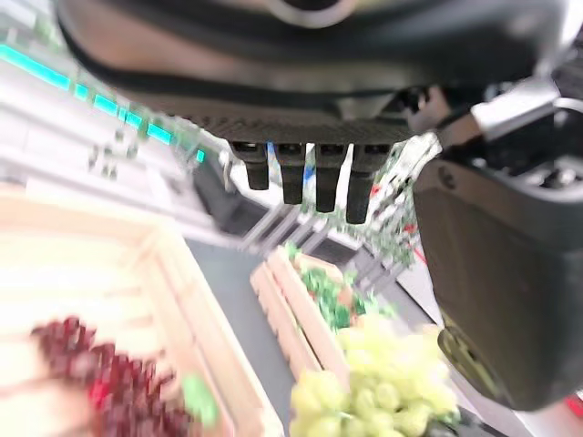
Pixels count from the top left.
Input: Pixel [21, 214] closer than 0.1 m to the lens? (yes/no)
Output: No
Input: Could you estimate how far pixel [49, 233] is from the camera? [meters]
Output: 0.351 m
Input: Find the depth of pixel [381, 323]. [meters]
Output: 0.257 m
Input: Which is nearer to us in this shot, pixel [261, 295] or pixel [503, 137]?
Output: Pixel [503, 137]
Input: What's the range from the camera to pixel [389, 340]? [meters]
Output: 0.241 m
